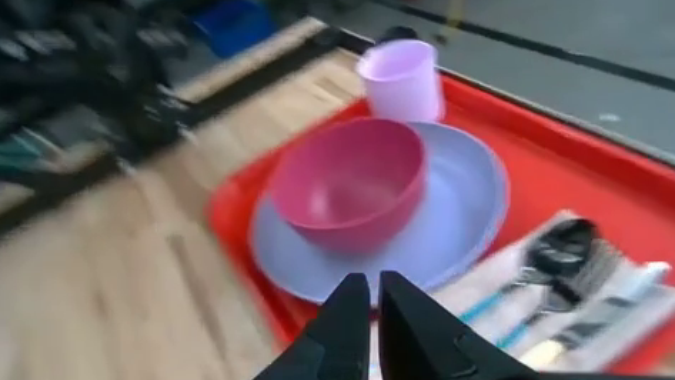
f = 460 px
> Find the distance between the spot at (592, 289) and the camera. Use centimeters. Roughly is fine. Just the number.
36
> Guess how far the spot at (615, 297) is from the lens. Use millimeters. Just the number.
349
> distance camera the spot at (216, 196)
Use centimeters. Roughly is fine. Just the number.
57
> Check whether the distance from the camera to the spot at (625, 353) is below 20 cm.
nope
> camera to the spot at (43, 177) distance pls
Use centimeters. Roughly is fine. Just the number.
69
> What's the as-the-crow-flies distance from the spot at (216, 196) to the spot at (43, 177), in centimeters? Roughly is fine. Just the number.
32
